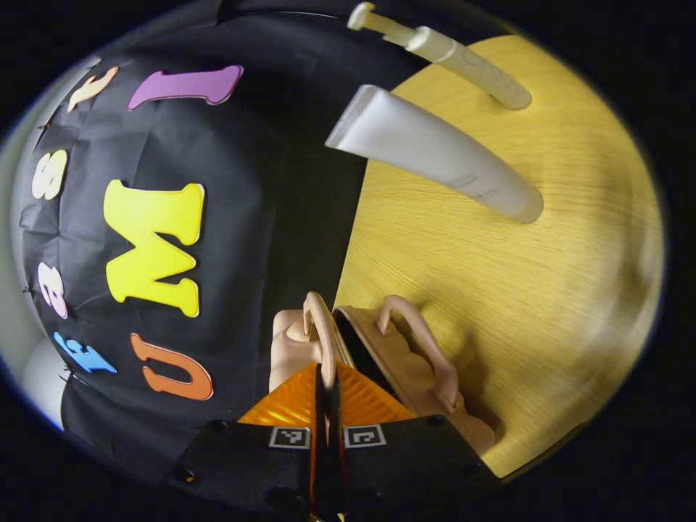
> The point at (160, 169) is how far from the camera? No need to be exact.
roughly 32 cm
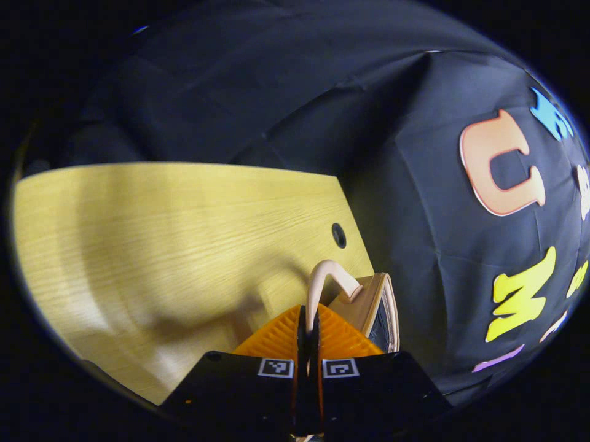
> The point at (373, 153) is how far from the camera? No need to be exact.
roughly 38 cm
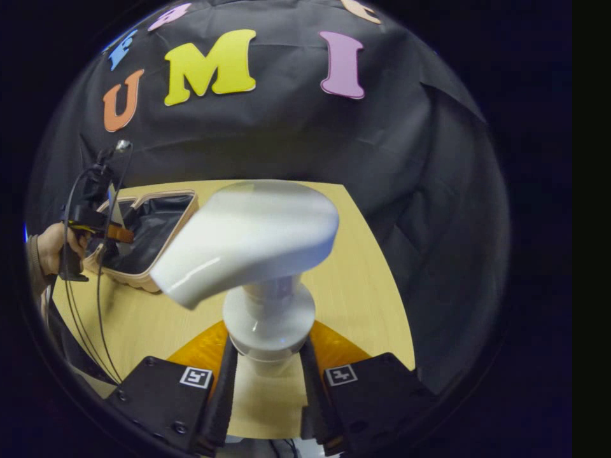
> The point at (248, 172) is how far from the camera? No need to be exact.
roughly 73 cm
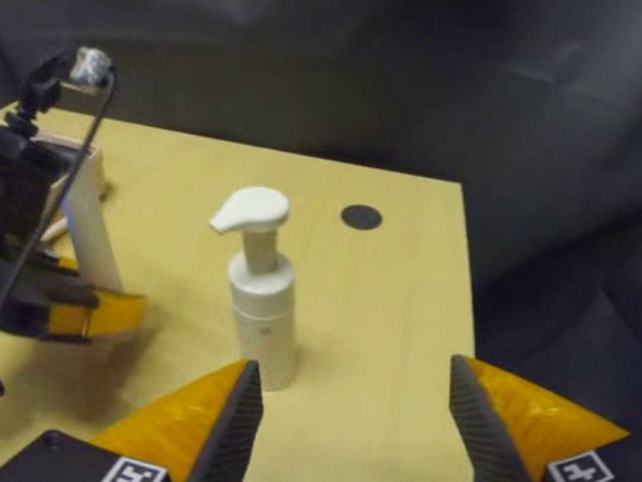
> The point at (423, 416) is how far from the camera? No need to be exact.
roughly 37 cm
